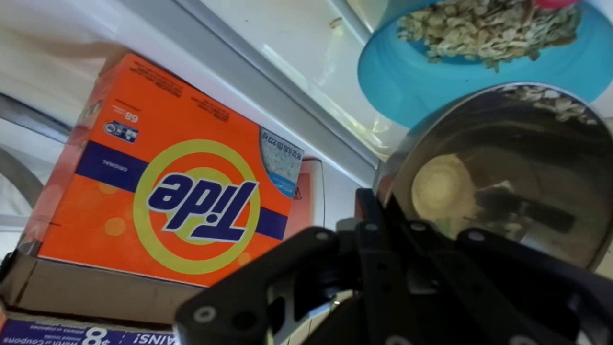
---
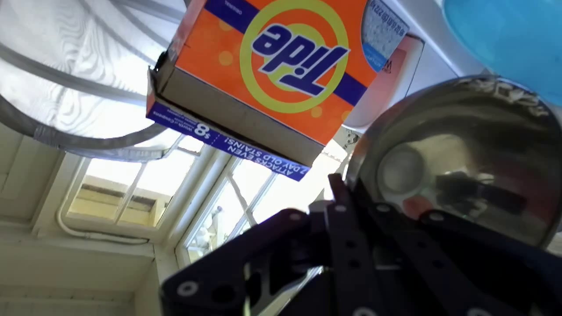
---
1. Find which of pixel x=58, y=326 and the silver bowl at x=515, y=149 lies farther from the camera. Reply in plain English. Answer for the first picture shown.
I'd go with pixel x=58, y=326.
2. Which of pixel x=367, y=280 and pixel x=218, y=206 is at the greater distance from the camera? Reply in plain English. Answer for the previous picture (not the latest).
It's pixel x=218, y=206.
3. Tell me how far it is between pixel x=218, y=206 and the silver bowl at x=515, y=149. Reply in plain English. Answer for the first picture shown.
It comes to 27.7 cm.
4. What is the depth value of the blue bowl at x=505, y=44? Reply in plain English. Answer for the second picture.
The camera is 19.4 cm from the blue bowl at x=505, y=44.
